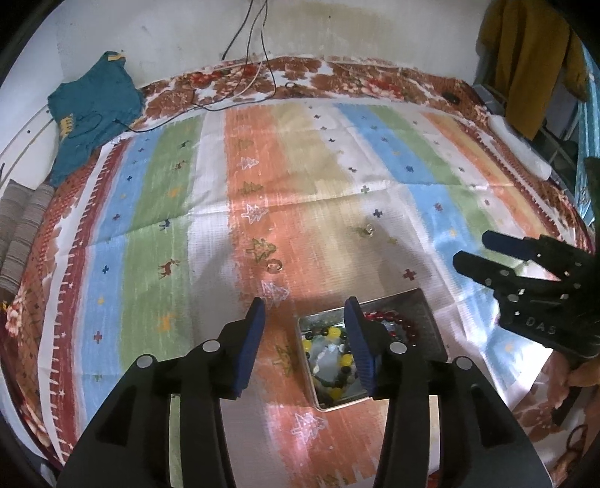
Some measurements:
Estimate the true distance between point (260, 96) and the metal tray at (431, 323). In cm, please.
72.3 cm

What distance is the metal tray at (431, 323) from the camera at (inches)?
8.1 in

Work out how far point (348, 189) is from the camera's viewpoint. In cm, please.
38.5 cm

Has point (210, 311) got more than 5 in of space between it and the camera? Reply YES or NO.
YES

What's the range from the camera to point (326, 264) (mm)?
310 mm

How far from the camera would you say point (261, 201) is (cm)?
36.1 cm

